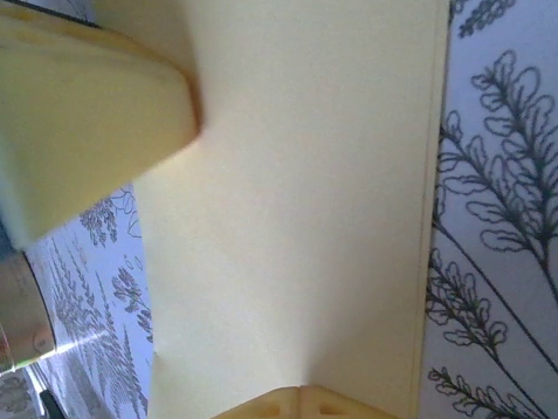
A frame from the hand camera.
For this image, determine the depth of point x=456, y=310. Round it.
~2 inches
Point x=411, y=296 nearer to the lens than point x=296, y=307?
yes
Figure out whether point x=143, y=47 or point x=358, y=320 is nearer the camera.
point x=358, y=320
what is distance of point x=140, y=170 to the camera
Round it.
~4 inches
Between point x=140, y=170 and point x=411, y=296, how far is it? Round it.
~2 inches
